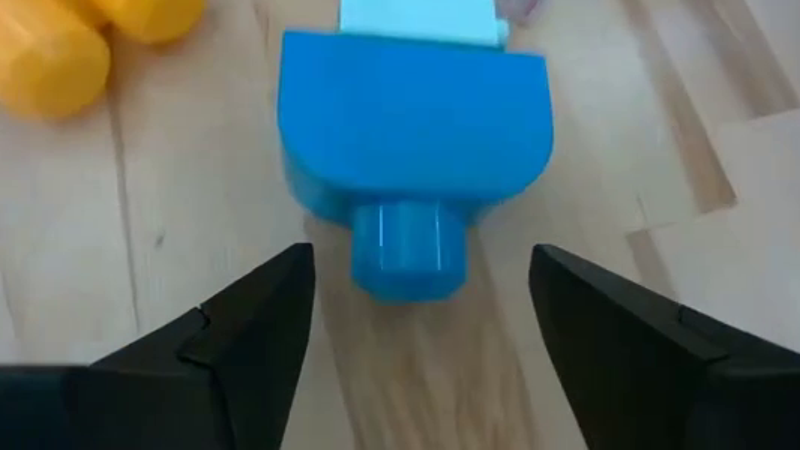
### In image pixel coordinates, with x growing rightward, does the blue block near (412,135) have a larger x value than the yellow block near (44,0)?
yes

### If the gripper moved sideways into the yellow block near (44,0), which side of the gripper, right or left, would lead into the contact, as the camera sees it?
left

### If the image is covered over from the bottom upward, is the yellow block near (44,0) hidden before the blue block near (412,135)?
no

